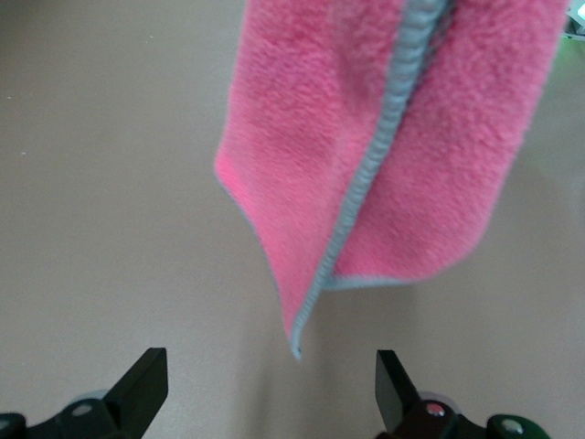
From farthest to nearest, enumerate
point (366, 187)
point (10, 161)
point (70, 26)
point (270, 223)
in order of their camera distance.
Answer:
1. point (70, 26)
2. point (10, 161)
3. point (270, 223)
4. point (366, 187)

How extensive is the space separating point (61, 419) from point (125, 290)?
0.264 m

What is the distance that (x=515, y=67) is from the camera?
10.8cm

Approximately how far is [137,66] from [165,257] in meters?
0.276

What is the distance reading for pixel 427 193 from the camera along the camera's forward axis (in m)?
0.138

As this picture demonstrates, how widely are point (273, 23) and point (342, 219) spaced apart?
8.4cm

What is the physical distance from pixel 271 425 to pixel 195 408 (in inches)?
2.73

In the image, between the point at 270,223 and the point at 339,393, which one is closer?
the point at 270,223

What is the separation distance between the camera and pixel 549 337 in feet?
1.237

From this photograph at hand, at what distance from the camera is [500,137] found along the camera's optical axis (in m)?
0.117

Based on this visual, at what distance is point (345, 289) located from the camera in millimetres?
372

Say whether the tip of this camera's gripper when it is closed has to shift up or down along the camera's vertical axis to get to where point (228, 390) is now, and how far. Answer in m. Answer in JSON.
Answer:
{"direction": "down", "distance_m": 0.088}

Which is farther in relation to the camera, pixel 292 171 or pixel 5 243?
pixel 5 243

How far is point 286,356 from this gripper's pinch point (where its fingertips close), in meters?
0.185

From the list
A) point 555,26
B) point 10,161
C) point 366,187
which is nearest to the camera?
point 555,26

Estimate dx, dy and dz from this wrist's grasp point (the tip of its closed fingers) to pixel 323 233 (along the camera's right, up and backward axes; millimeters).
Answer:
(23, 58, 0)

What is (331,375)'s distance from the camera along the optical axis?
1.099 feet

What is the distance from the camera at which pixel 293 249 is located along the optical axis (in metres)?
0.184

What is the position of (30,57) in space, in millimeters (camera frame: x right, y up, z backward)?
(-339, 213, -450)

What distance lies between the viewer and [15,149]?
0.393 meters

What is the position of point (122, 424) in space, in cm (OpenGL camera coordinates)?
(-5.5, -6.5, -11.3)

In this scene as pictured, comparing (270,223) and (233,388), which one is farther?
(233,388)

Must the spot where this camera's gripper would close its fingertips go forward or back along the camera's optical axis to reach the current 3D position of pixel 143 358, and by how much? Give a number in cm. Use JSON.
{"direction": "back", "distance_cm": 2.6}

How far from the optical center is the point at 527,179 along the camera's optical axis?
46.7cm

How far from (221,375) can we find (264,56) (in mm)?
278

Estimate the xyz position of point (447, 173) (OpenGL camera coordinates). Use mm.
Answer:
(57, 19, -131)

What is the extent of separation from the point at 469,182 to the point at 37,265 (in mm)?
386
